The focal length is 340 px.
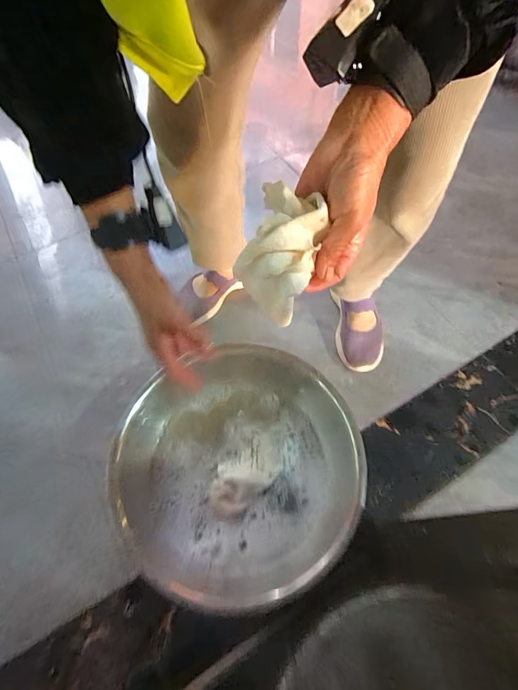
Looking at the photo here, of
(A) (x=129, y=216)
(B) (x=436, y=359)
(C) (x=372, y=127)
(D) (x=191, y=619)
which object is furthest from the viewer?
(B) (x=436, y=359)

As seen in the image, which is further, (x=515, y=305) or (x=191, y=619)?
(x=515, y=305)

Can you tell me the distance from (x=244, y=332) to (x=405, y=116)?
553mm

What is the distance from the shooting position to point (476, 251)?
86.0cm

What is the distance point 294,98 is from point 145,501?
3.742ft

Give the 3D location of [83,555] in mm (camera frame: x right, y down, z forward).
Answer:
(-290, 347, 563)

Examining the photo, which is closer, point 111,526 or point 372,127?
point 372,127

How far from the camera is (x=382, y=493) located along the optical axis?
611 millimetres

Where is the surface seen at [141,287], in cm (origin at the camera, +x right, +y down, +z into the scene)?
(-12.4, -6.1, 36.3)

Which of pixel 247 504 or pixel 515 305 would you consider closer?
pixel 247 504

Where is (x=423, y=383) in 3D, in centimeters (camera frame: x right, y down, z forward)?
(33.8, 8.0, 71.0)

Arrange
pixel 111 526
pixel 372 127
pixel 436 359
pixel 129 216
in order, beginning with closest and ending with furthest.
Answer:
1. pixel 372 127
2. pixel 129 216
3. pixel 111 526
4. pixel 436 359

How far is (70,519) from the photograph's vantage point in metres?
0.591

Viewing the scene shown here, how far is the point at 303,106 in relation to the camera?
1.035 metres

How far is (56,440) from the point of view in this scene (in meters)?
0.662

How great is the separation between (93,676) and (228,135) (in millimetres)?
766

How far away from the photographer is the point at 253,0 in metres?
0.367

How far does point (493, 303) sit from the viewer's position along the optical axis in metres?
0.810

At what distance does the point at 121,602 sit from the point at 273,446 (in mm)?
340

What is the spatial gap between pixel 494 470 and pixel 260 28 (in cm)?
76.2

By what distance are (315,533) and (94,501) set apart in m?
0.385

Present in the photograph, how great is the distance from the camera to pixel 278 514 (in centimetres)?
56.8

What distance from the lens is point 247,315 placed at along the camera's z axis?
2.577ft
